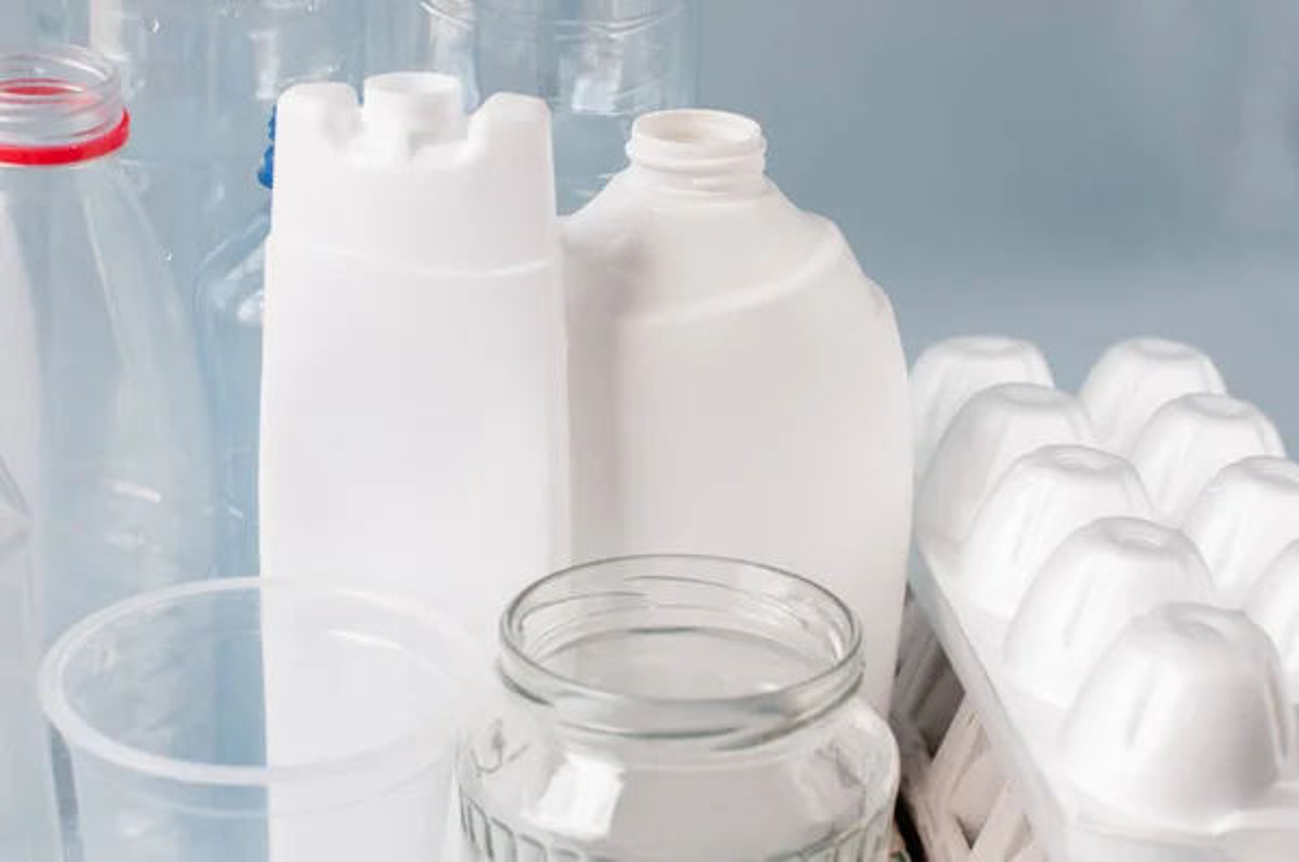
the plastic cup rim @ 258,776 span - 10 cm.
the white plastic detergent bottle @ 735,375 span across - 9 cm.
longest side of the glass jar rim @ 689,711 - 8 cm.
